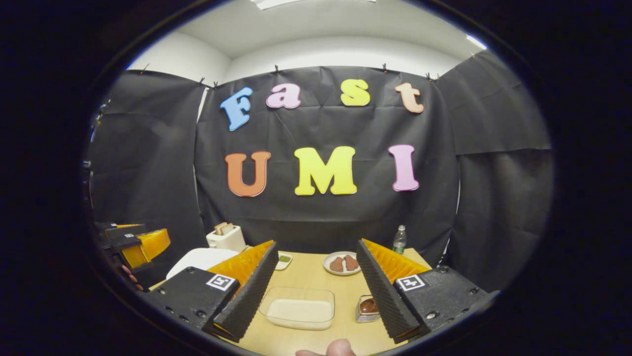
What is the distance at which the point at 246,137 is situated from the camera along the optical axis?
914 millimetres

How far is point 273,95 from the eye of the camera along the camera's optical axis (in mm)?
919

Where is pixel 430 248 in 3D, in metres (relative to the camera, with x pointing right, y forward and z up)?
(0.801, 0.799, -0.530)

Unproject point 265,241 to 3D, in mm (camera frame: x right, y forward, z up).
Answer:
(-331, 921, -435)

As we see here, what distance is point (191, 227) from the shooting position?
0.781 m

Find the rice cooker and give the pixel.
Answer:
(197,259)

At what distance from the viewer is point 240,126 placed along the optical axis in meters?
0.901

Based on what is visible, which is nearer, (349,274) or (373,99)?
(349,274)

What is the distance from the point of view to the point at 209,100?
0.806 meters

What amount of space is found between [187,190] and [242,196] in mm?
416

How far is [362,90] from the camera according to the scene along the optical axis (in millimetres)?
916

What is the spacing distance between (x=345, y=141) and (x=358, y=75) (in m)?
0.658

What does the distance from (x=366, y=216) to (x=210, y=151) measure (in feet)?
3.555

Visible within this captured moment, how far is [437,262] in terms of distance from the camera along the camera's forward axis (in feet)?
2.548

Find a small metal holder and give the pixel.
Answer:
(368,306)

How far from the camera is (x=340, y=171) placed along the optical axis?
2.998 ft

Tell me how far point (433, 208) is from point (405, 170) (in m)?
0.350

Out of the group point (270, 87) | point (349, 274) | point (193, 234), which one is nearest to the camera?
point (349, 274)

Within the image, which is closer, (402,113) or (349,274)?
(349,274)
